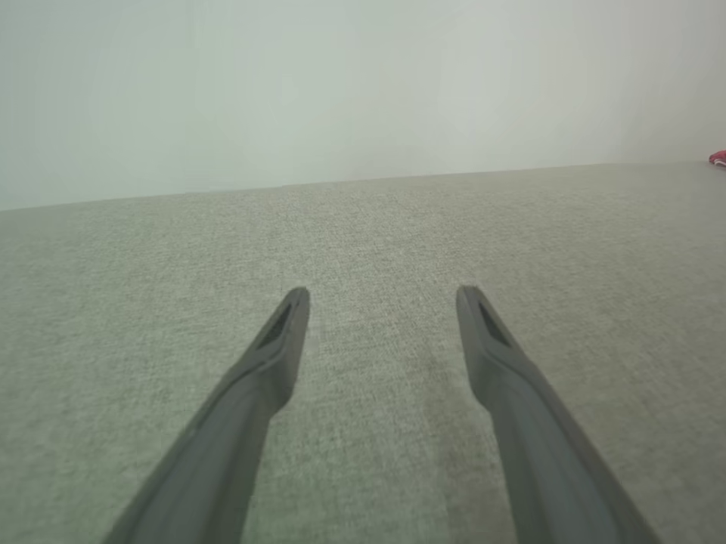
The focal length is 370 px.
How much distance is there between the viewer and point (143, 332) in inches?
5.18

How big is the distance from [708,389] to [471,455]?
8.7 cm

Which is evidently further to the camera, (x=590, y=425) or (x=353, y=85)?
(x=353, y=85)

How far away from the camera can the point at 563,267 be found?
165mm

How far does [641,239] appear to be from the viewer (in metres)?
0.190

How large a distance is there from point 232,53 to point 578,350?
40.6cm

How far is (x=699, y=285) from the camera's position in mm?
154

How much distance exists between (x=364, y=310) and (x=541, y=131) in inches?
18.70

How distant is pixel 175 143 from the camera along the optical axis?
397 mm

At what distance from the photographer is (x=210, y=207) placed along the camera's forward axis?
0.796 feet

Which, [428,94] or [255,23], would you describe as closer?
[255,23]

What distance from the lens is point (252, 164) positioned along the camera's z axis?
427mm

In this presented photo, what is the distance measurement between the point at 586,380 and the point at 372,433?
0.072 metres

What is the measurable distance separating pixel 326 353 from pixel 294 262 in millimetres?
61

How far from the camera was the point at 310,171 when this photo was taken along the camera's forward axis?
1.464 feet

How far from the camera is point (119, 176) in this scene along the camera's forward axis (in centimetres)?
39.9

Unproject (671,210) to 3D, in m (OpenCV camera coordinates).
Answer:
(0.206, -0.042, 0.228)

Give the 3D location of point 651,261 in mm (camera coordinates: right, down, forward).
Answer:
(143, -5, 170)

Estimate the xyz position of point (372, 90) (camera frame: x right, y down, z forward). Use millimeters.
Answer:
(11, -206, 416)

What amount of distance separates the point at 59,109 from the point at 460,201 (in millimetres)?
396

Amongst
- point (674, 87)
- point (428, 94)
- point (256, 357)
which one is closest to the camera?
point (256, 357)

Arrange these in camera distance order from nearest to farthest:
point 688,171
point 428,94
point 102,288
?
point 102,288 < point 688,171 < point 428,94

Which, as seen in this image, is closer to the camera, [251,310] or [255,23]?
[251,310]
